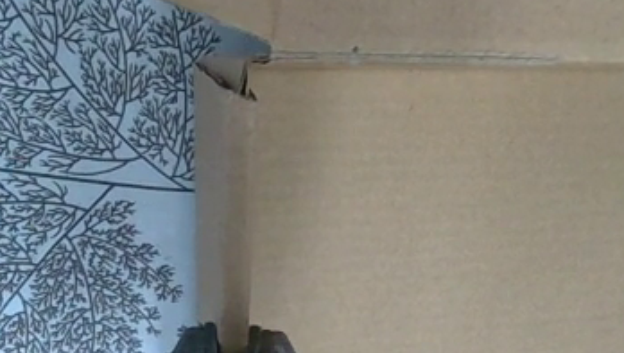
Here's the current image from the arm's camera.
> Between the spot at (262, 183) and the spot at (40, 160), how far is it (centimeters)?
about 5.5cm
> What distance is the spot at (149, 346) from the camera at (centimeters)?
about 19.9cm
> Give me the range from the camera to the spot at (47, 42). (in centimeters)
about 18.1cm
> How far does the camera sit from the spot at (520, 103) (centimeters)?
about 19.9cm
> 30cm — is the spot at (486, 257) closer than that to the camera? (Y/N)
Y
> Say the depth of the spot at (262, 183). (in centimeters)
about 18.3cm
